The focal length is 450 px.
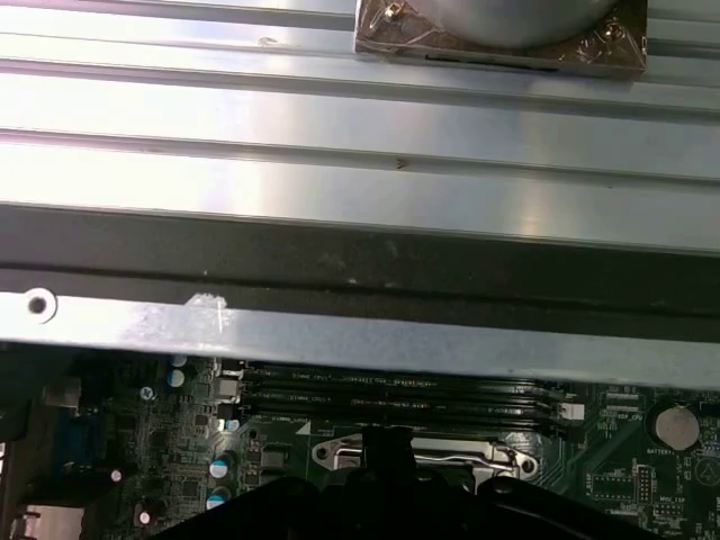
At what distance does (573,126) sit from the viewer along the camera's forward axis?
0.810ft

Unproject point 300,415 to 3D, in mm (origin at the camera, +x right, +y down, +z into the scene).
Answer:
(-26, 64, 204)

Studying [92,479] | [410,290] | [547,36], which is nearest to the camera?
[410,290]

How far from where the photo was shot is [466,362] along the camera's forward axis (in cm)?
6.0

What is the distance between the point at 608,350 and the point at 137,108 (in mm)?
259

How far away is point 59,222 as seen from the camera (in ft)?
0.20

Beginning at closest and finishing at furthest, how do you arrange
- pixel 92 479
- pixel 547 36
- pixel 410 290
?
pixel 410 290 → pixel 92 479 → pixel 547 36

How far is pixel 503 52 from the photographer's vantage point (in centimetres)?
24.1

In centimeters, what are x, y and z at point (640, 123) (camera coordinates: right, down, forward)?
(15.8, -8.5, 24.7)

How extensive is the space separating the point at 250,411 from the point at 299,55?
0.19m

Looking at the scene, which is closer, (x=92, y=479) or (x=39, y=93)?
(x=92, y=479)

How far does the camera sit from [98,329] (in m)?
0.06

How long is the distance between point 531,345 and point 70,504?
0.19m

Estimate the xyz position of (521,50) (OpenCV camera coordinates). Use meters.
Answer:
(0.089, -0.123, 0.241)

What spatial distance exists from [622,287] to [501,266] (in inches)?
0.68

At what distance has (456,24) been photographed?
9.26 inches

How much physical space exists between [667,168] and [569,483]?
0.18 metres

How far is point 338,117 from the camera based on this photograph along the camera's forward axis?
0.24 metres

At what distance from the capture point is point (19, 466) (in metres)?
0.17

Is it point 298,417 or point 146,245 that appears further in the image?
point 298,417

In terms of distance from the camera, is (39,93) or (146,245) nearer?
(146,245)

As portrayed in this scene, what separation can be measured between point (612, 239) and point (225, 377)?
0.681 ft

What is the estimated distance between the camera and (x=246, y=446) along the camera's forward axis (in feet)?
0.66
